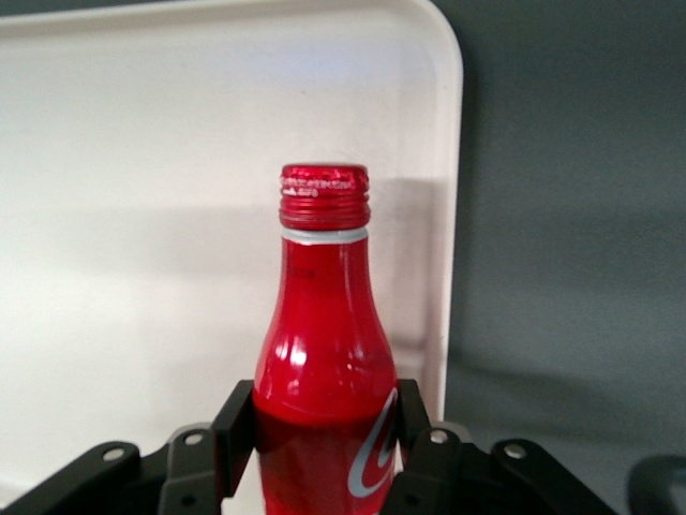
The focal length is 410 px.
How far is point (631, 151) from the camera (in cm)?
15.6
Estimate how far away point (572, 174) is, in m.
0.16
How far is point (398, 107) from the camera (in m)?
0.17
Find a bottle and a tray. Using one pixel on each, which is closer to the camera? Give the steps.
Bottle: pixel (325, 392), depth ≈ 12.5 cm
Tray: pixel (153, 118), depth ≈ 19.6 cm
Compare the depths: 12.5 < 19.6
Closer to the camera: bottle
